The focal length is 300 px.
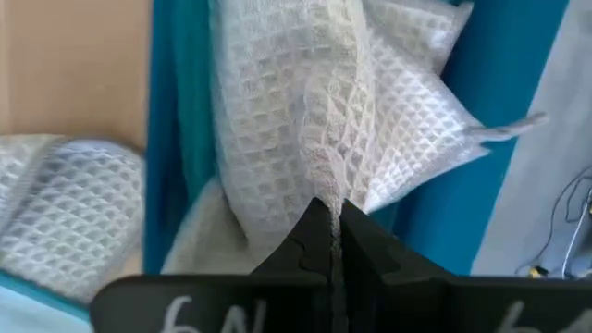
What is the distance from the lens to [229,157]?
5.27 inches

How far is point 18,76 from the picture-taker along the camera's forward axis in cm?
12.9

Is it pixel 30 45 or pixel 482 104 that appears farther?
pixel 482 104

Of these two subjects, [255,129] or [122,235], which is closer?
[255,129]

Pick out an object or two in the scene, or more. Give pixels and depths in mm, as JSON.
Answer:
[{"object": "folded pale grey towel", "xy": [305, 110], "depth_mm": 120}]

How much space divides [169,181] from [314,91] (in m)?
0.084

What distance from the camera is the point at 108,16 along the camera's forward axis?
5.30 inches

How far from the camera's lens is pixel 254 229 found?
132mm

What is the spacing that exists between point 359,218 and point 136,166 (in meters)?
0.119

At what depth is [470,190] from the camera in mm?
189

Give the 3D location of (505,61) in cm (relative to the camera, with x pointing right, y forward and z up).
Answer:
(11.9, 16.9, 5.9)

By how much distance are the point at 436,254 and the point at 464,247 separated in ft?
0.074

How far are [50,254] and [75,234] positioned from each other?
16 millimetres

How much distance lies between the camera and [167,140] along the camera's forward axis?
0.469 ft

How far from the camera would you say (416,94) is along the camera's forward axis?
14.9 cm

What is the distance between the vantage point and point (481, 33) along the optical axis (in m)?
0.177

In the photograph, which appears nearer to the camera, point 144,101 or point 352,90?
point 352,90

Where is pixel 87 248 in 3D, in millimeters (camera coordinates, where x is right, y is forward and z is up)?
(-108, 153, -43)
